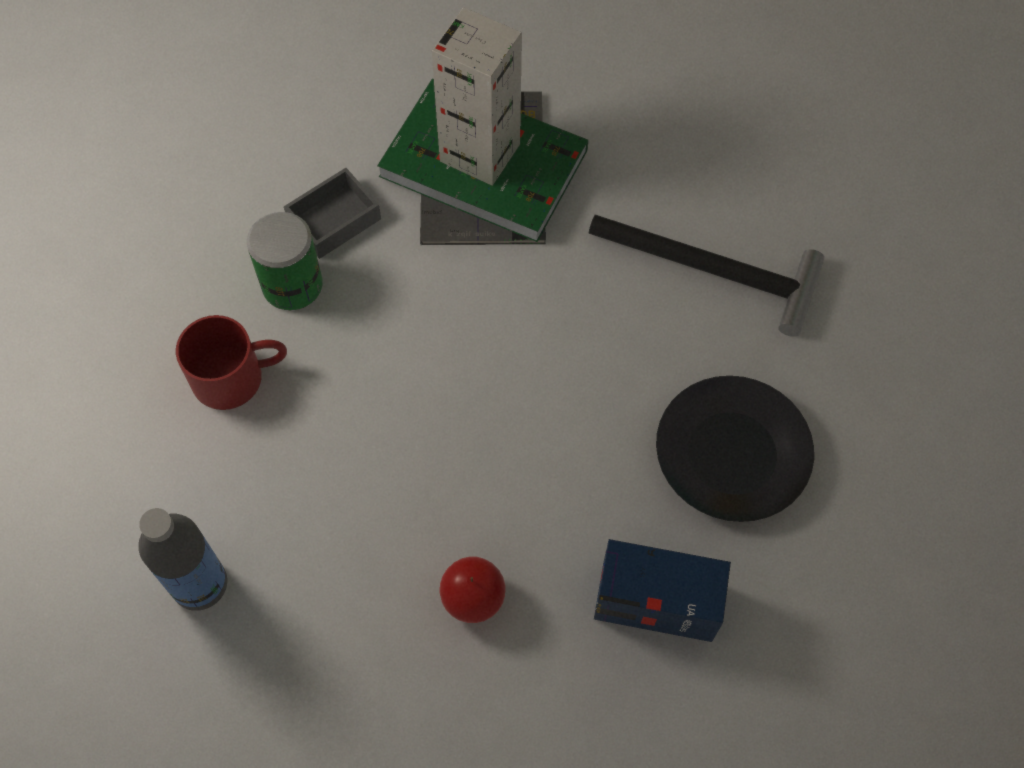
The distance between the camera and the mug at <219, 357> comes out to 1.53 m.
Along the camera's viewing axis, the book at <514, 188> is 1.60 m out.
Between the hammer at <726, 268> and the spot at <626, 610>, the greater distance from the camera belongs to the hammer at <726, 268>.
